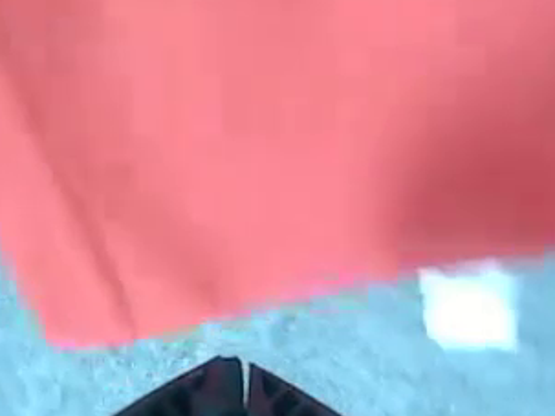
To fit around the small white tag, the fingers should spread twenty-two millimetres.
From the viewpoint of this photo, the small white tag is one hundred eighty-nine millimetres away.
